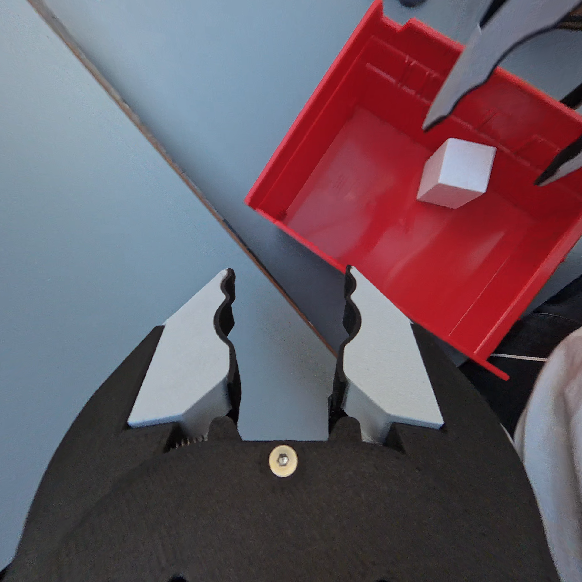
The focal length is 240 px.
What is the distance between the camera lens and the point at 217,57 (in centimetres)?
32.3

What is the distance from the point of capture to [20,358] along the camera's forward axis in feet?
0.79

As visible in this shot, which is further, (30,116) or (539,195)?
(539,195)

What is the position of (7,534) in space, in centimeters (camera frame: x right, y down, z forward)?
(-28.7, 24.6, 24.7)

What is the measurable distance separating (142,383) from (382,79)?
1.147 ft

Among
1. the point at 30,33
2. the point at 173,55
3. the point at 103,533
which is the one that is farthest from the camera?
the point at 173,55

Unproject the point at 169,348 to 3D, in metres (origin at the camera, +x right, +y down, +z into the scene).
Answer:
(-0.041, 0.019, 0.082)

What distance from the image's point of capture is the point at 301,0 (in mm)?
313

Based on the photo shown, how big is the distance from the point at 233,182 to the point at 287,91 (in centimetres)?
13.6

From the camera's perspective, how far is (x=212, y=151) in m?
0.33

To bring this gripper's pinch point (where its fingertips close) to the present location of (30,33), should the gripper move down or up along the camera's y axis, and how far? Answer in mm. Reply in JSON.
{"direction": "up", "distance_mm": 229}

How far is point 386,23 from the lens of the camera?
0.722 ft

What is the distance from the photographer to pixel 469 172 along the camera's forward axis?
253 mm

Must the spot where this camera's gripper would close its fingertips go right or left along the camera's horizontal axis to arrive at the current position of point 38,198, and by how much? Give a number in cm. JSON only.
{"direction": "left", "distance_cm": 24.2}

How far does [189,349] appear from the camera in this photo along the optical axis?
3.19 inches

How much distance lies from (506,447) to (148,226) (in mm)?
268

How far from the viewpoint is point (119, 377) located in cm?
7.2

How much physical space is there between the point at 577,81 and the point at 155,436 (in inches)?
20.73

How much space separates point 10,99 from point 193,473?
1.246 feet

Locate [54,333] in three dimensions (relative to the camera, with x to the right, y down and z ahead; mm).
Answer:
(-230, 42, 237)

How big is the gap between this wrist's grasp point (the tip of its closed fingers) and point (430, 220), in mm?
243

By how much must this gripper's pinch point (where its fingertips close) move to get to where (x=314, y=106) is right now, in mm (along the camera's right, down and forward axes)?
(22, -154, 70)

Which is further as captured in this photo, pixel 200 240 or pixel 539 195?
pixel 539 195

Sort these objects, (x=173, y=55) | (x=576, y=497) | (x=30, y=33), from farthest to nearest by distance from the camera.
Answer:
(x=173, y=55), (x=30, y=33), (x=576, y=497)

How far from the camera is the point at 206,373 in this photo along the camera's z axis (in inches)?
2.87

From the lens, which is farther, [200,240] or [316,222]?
[316,222]

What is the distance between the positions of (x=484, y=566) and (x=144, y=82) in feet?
1.62
